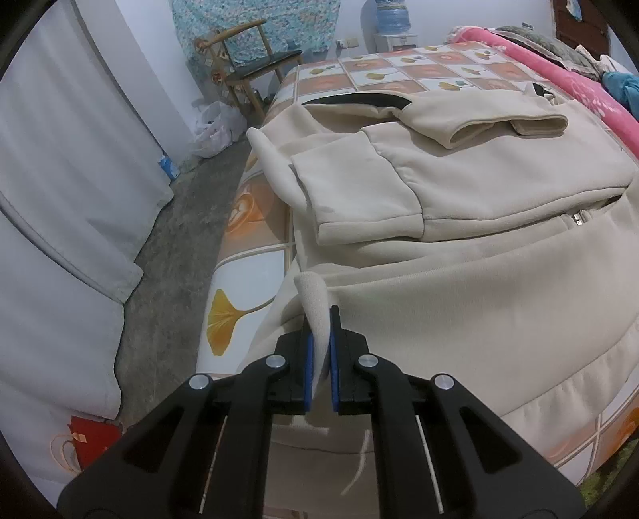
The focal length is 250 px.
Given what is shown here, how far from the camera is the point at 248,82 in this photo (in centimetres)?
102.0

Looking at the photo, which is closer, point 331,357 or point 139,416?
point 331,357

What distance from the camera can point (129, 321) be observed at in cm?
84.5

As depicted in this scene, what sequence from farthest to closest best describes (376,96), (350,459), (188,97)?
(188,97)
(376,96)
(350,459)

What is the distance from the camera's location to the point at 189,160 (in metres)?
1.42

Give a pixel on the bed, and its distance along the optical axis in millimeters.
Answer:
[240,304], 166 millimeters

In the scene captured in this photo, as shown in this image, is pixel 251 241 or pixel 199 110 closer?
pixel 251 241

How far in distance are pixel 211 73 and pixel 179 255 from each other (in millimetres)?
1390

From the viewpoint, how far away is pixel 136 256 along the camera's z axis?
1063 millimetres

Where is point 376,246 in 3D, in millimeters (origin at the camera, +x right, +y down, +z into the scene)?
(31, -5, 136)

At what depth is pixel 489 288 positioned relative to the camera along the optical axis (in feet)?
0.35

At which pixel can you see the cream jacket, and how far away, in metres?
(459,304), 0.110 metres

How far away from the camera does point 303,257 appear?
0.15 metres

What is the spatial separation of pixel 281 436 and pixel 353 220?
0.431 ft

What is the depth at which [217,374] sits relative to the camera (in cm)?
14.2

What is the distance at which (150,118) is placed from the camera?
1.16 metres

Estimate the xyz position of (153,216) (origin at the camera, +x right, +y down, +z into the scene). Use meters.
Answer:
(-0.962, -0.220, 1.164)

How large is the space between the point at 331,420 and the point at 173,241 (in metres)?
1.19

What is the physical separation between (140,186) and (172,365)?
976 mm
